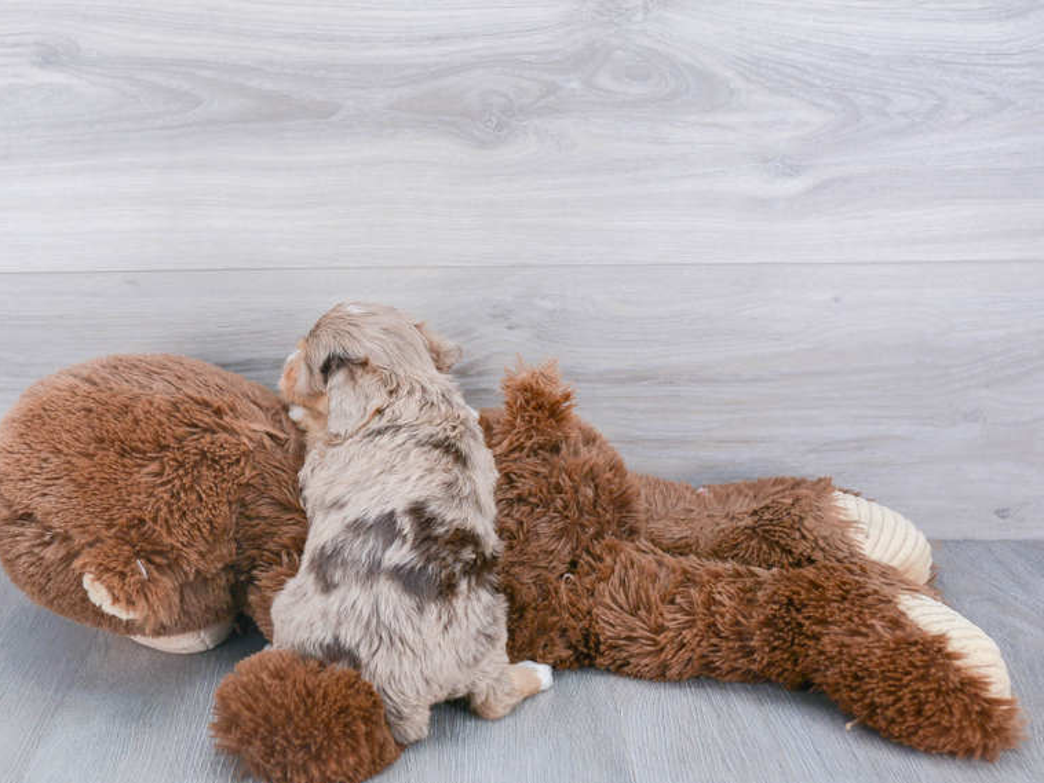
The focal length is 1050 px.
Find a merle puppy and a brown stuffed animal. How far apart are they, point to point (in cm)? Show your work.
Merle puppy: at (395, 523), depth ≈ 57.4 cm
Brown stuffed animal: at (566, 563), depth ≈ 66.9 cm
Offset in the image plane ≈ 11.3 cm
Depth offset = 66.9 − 57.4 = 9.5 cm
Distance = √(offset in the image plane² + depth offset²) = √(11.3² + 9.5²) = 14.8 cm
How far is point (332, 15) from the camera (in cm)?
66.9
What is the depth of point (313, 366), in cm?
62.6
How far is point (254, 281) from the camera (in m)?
0.723
